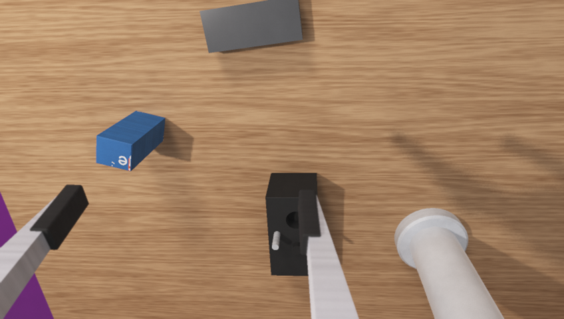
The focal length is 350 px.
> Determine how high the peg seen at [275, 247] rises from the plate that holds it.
about 25 millimetres
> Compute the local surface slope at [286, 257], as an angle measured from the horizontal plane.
about 0 deg
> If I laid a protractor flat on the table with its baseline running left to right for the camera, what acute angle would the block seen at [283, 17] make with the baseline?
about 8 deg
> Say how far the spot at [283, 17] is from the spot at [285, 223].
about 226 millimetres
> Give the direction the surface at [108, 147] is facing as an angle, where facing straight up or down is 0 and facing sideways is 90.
about 0 deg
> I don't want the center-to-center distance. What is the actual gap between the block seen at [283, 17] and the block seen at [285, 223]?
about 160 millimetres
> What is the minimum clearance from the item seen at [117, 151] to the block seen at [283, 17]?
about 106 millimetres
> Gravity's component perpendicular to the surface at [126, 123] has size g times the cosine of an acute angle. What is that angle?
about 90 deg
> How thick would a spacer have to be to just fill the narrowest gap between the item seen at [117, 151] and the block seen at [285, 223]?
about 143 millimetres
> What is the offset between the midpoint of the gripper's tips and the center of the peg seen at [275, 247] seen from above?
about 184 millimetres
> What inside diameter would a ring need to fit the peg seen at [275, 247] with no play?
about 8 millimetres
